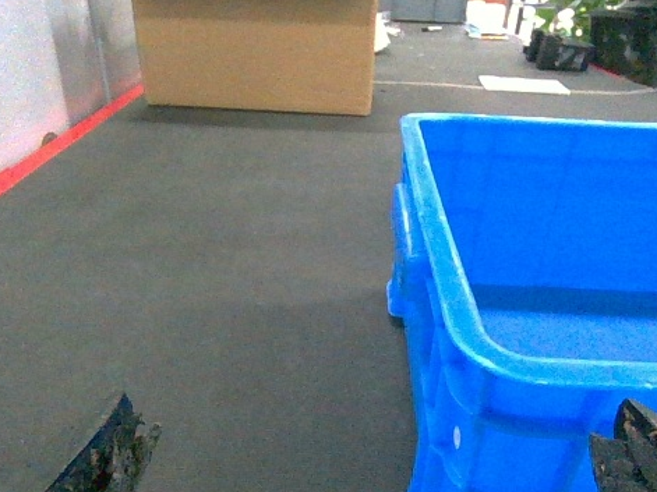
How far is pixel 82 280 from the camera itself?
56.3cm

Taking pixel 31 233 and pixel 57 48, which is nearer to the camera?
pixel 31 233

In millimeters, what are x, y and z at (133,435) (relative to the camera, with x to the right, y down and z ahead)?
(-33, 32, 94)

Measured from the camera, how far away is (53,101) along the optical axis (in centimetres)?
98.3

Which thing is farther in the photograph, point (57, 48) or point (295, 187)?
point (57, 48)

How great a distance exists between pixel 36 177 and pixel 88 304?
1.236ft

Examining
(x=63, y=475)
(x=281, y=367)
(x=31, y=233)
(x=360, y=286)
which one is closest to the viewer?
(x=63, y=475)

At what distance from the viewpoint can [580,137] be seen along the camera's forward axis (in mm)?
473

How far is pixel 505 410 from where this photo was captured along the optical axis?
0.208m

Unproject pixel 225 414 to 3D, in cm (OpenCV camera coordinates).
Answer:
(-7.4, 12.1, 39.6)

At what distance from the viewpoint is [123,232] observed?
0.662 meters

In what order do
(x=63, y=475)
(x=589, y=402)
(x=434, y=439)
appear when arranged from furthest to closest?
(x=434, y=439) → (x=589, y=402) → (x=63, y=475)

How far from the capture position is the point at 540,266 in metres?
0.531

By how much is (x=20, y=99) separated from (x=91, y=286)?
0.495 m

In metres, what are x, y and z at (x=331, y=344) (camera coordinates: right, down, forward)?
(0.002, 0.084, 0.473)

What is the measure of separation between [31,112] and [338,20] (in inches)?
21.62

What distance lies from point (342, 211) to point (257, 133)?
364 millimetres

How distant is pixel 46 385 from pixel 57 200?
15.16 inches

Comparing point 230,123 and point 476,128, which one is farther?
point 230,123

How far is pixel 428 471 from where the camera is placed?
0.274 metres

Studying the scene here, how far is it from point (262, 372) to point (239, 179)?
44.0 cm

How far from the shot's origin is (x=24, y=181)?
0.792 meters

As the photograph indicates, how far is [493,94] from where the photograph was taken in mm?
1388
